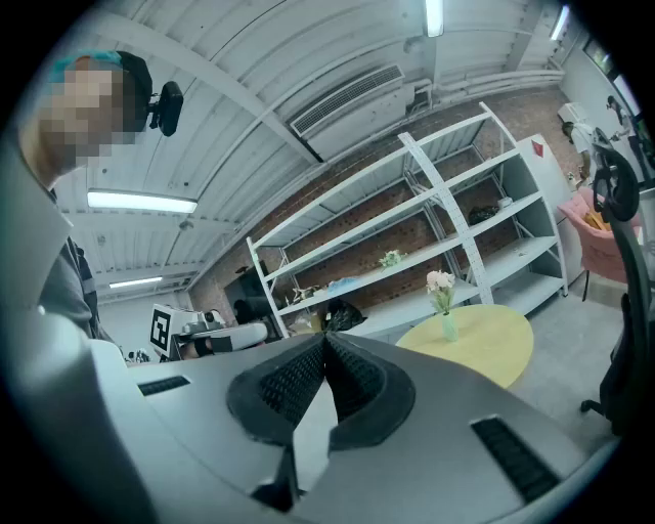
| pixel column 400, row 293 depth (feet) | 5.8 |
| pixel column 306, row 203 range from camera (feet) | 7.2 |
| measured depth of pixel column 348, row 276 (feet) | 6.6 |
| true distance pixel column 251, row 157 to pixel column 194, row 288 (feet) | 14.6 |
